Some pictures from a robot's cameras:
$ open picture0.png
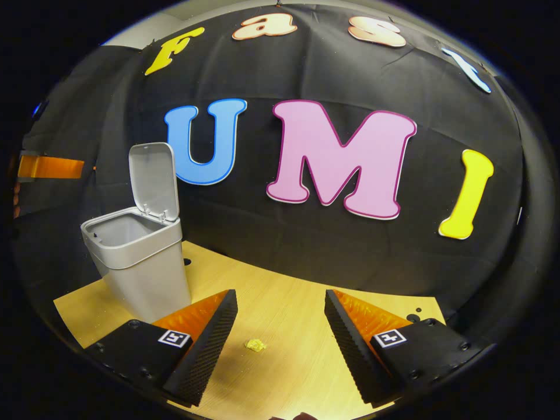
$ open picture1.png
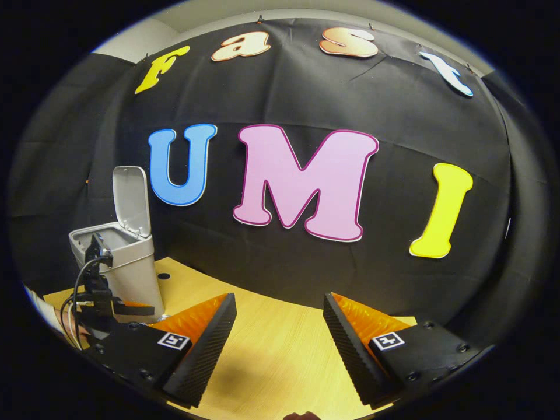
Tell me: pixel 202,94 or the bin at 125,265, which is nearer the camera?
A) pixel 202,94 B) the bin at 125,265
B
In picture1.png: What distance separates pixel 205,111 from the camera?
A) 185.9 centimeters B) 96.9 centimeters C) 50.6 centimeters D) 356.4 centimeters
C
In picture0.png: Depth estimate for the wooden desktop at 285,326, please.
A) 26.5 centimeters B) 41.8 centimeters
B
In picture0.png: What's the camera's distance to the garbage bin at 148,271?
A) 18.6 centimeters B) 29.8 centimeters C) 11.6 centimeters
B
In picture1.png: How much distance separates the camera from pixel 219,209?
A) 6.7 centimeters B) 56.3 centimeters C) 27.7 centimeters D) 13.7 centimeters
B
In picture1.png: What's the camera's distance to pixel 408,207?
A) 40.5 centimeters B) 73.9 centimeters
A
